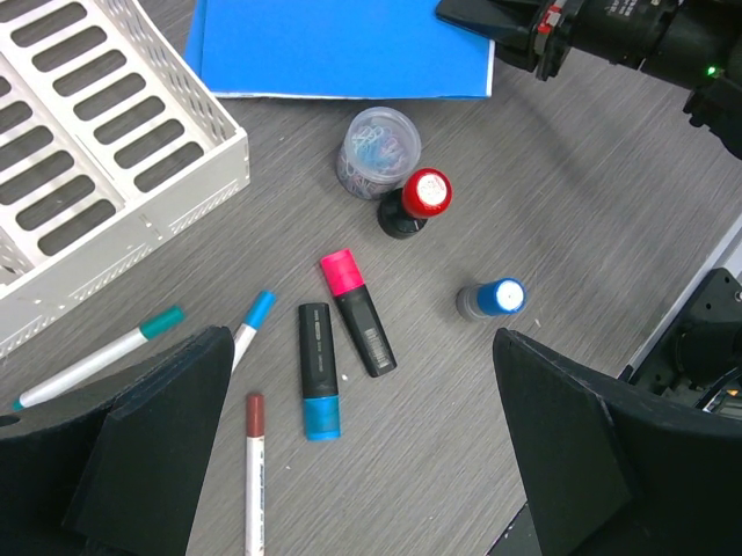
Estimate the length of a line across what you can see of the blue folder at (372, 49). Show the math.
Physical size ≈ 24.9 cm
Edge pixels: (187, 49), (493, 49)
Size in the image = 493 - 187 = 306 px
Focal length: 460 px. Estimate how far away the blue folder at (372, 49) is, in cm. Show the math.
Distance = focal length * physical size / size in the image = 460 * 24.9 / 306 = 37.4 cm
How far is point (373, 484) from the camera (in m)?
0.36
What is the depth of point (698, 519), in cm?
6.0
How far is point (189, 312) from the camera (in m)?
0.35
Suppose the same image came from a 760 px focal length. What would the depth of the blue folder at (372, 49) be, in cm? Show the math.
Distance = focal length * physical size / size in the image = 760 * 24.9 / 306 = 61.8 cm
